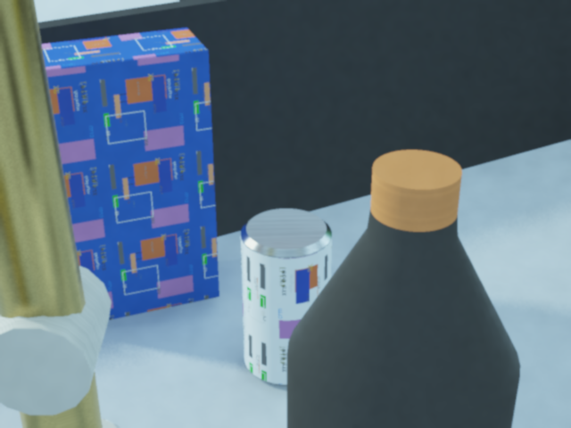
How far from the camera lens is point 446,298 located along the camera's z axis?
30.1cm

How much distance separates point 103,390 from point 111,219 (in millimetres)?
133

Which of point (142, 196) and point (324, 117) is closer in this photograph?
point (142, 196)

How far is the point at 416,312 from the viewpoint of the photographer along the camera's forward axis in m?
0.299

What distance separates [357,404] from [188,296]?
1.549ft

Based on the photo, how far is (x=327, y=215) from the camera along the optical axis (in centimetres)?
90.3

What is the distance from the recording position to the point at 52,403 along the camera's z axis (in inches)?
19.63

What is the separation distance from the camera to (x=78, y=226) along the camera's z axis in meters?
0.695

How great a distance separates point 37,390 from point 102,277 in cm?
23.5

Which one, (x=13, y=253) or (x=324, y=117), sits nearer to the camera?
(x=13, y=253)

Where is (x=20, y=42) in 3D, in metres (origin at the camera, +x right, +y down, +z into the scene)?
(-0.124, -0.080, 0.416)

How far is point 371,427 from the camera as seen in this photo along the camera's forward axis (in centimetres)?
30.2

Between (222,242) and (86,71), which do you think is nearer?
(86,71)

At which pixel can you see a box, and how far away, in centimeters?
(138, 164), 68.9 centimeters

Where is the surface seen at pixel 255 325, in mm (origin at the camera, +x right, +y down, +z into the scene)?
(-22, 82, 652)

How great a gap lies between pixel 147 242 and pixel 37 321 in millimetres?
249

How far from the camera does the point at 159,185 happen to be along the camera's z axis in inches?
27.71

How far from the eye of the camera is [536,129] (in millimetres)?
1182
